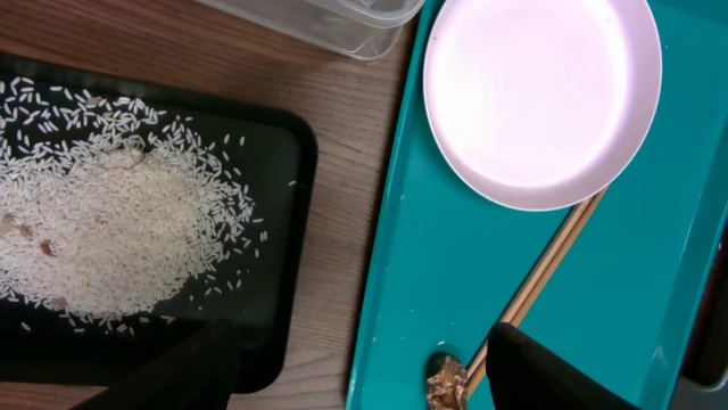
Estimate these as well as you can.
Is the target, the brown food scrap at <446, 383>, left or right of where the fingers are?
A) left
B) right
B)
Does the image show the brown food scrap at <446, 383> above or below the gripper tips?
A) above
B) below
B)
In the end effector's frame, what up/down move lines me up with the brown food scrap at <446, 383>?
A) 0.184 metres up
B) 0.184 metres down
B)
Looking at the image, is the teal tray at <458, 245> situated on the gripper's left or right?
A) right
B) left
A)
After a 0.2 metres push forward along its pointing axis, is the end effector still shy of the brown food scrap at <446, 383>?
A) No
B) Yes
A)
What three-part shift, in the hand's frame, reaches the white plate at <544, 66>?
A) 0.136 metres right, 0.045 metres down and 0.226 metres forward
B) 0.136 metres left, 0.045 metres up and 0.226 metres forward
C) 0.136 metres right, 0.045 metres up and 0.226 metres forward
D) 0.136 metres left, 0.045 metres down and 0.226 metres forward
C)
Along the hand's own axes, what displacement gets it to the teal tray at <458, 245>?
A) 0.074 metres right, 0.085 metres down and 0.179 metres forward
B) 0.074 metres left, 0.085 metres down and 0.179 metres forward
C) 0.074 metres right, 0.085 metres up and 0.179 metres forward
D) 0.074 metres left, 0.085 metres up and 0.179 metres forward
A)
